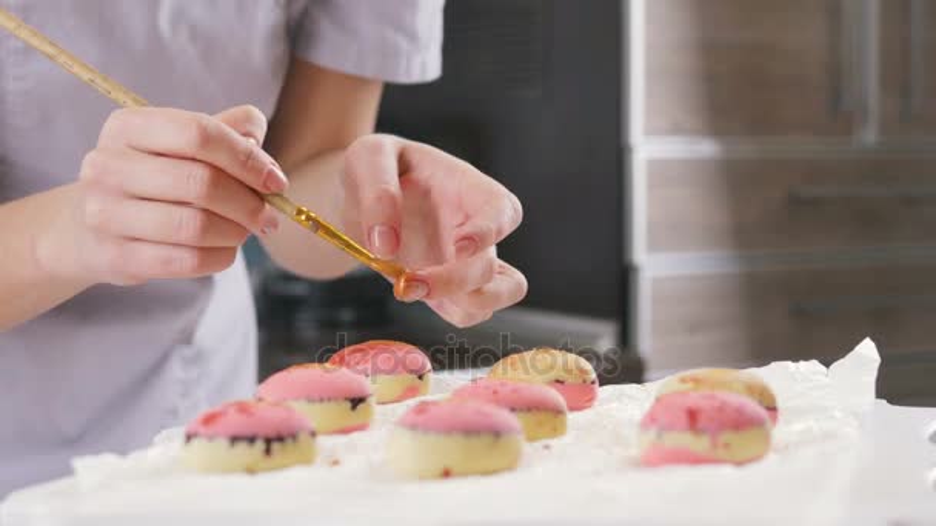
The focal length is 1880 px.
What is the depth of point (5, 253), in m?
0.88
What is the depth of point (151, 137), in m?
0.79
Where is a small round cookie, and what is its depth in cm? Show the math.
Location: (454, 440)
Edges: (387, 445), (522, 434)
Size in the image = sqrt((522 - 387)**2 + (445 - 434)**2) = 135 px
Actual size ~ 5.0 cm
Distance from the camera = focal length * actual size / size in the image = 1880 * 5.0 / 135 = 69.6 cm
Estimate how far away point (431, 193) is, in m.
0.92
